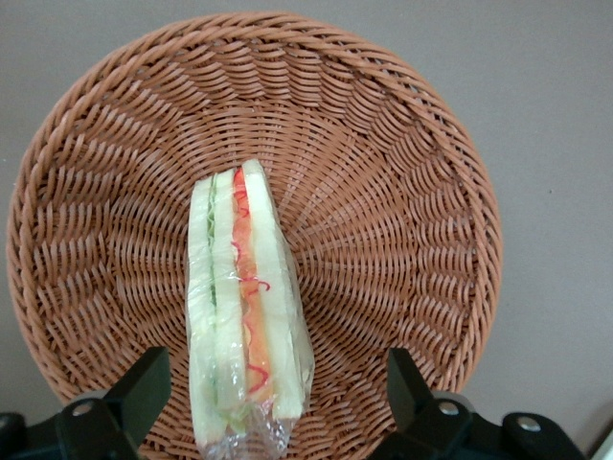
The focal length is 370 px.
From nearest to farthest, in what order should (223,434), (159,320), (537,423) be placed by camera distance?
(537,423)
(223,434)
(159,320)

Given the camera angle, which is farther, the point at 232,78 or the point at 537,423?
the point at 232,78

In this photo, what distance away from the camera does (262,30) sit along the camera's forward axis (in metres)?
0.198

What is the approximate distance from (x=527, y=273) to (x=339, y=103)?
192 millimetres

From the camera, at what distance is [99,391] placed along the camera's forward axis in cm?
23.2

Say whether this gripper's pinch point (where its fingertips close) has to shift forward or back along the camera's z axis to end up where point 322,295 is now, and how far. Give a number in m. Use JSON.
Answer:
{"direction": "forward", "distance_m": 0.101}

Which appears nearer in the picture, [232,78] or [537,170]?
[232,78]

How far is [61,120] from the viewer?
0.203 metres

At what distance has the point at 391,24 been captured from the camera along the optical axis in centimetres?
25.4

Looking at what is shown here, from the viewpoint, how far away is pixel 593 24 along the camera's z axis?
25.7 centimetres

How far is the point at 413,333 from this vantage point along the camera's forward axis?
0.260m

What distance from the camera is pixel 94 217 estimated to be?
24.9 cm

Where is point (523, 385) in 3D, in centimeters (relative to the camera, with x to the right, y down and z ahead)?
(17.2, 12.1, 29.7)

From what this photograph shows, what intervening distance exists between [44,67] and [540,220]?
370mm

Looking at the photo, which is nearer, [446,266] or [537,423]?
[537,423]

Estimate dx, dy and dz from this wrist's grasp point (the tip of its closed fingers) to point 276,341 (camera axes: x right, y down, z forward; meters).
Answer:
(-0.003, -0.005, 0.003)

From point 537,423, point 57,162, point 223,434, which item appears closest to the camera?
point 537,423

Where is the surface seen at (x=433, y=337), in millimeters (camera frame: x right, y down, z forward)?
(83, 68, 246)

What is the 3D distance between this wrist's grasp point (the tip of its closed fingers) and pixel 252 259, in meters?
0.050

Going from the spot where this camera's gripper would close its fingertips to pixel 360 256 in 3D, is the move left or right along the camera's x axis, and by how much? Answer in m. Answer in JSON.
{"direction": "right", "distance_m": 0.048}

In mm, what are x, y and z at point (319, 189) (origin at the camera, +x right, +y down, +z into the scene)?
(7, -31, 255)

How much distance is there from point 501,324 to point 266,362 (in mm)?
211

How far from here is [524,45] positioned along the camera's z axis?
25.8cm

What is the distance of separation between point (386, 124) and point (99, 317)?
0.233 m

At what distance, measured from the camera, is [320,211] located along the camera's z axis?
25.6 cm

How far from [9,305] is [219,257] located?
0.661 ft

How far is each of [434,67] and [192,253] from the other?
206mm
